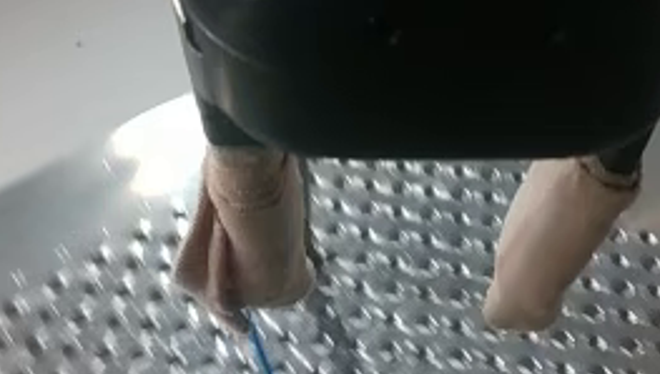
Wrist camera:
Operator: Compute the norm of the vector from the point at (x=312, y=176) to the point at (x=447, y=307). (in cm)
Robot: 9.3
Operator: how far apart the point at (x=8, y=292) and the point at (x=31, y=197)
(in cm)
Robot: 5.1
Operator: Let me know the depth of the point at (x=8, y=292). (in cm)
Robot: 32.4
